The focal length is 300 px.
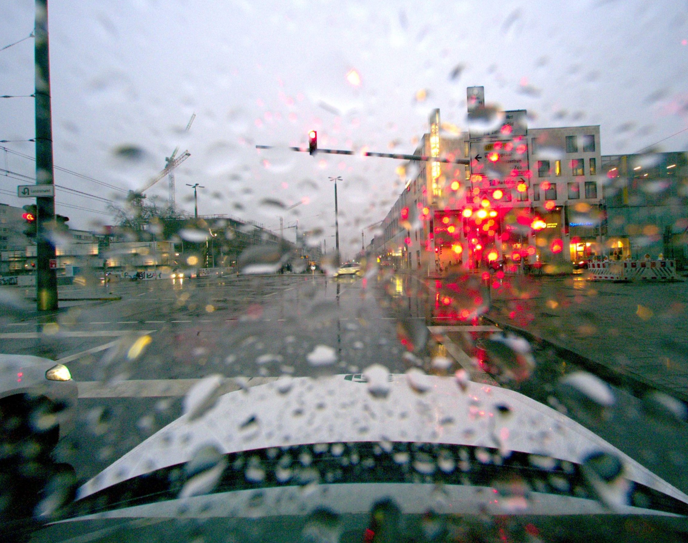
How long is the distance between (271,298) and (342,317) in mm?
5975

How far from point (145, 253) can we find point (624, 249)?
265ft

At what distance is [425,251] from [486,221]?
1075 cm

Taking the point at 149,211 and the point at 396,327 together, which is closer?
the point at 396,327

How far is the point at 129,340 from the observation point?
21.5 feet

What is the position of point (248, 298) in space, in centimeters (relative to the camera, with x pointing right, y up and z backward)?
(-408, -116, -1331)

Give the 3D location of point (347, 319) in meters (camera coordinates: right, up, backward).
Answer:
(0.14, -1.26, -7.91)

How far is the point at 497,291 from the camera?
13339mm

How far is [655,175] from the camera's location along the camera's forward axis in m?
43.3

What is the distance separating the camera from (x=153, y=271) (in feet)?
222

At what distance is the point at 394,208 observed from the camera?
55115mm

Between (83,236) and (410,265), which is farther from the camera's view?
(410,265)

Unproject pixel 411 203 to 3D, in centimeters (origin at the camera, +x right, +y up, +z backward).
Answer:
(1337, 1317, -5647)

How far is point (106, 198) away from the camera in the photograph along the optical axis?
38.2 feet

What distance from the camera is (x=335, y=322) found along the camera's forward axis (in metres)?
7.67

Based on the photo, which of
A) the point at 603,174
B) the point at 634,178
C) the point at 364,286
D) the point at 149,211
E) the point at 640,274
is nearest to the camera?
the point at 603,174

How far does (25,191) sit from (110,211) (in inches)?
87.9

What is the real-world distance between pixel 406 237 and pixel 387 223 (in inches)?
176

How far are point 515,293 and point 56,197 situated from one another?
17448 mm

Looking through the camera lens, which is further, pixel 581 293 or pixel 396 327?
pixel 396 327

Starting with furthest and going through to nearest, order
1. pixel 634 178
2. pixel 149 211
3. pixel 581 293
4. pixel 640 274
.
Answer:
pixel 149 211
pixel 634 178
pixel 640 274
pixel 581 293

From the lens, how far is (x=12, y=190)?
34.4 ft

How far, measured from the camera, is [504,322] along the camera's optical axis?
686cm
